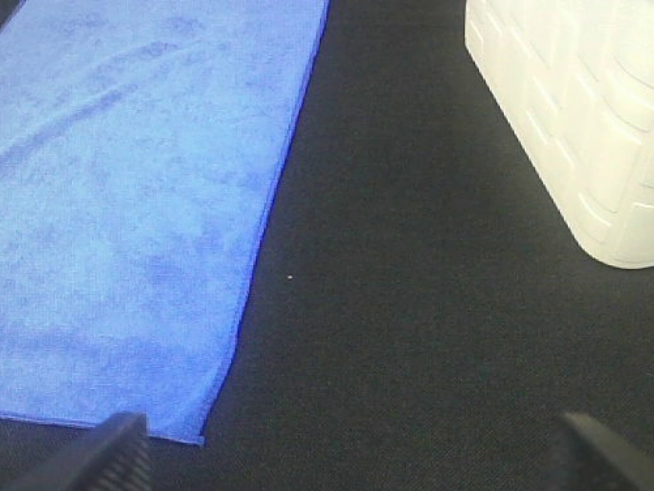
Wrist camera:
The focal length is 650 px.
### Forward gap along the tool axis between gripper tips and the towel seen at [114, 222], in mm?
386 millimetres

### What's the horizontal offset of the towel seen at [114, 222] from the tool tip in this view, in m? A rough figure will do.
left: 0.17 metres

